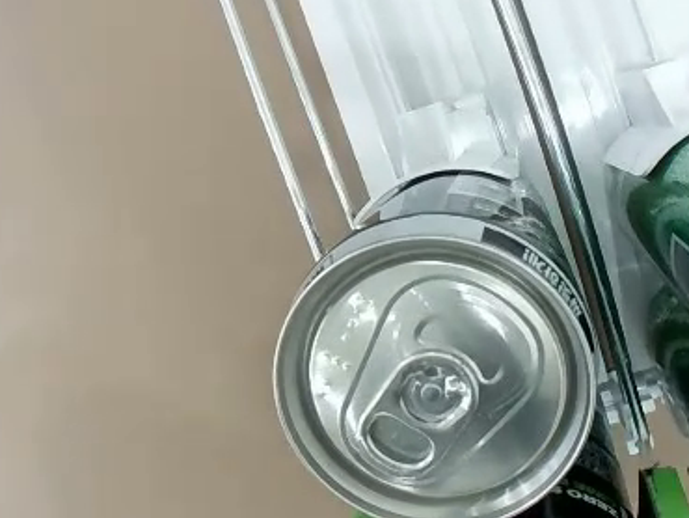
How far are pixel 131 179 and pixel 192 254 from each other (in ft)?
0.135

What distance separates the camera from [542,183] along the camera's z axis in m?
0.228

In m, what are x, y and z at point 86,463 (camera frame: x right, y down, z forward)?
(-0.134, 0.101, 0.318)

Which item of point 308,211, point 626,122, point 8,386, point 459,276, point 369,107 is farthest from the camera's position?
point 8,386

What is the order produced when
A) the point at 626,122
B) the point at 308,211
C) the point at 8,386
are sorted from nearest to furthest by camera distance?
the point at 626,122
the point at 308,211
the point at 8,386

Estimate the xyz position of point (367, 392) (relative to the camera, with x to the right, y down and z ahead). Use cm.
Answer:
(0.4, 2.2, 11.1)

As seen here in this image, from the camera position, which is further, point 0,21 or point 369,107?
point 0,21

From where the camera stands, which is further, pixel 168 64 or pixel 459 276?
pixel 168 64

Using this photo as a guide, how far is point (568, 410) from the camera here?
105 mm

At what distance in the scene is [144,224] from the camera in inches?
10.89

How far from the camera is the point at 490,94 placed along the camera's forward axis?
226 mm

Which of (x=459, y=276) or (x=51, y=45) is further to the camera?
(x=51, y=45)

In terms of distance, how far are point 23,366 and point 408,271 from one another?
0.894 feet

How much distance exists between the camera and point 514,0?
21.6 centimetres

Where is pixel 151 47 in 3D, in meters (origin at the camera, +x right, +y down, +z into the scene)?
(-0.079, -0.085, 0.258)

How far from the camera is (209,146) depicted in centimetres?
26.2

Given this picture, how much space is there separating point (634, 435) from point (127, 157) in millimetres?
234

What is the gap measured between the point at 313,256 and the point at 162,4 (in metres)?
0.119

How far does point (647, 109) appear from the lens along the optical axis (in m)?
0.199

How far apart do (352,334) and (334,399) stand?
0.040 ft

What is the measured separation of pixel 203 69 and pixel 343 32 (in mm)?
59

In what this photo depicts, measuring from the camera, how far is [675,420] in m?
0.246

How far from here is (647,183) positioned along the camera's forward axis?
0.170 m
